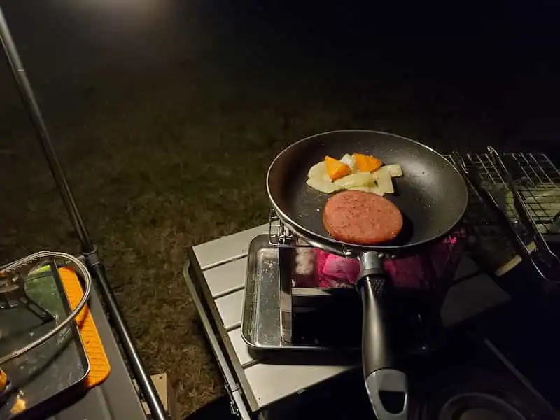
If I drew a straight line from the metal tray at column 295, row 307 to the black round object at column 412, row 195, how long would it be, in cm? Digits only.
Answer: 18.5
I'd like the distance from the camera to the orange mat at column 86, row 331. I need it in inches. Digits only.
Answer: 33.3
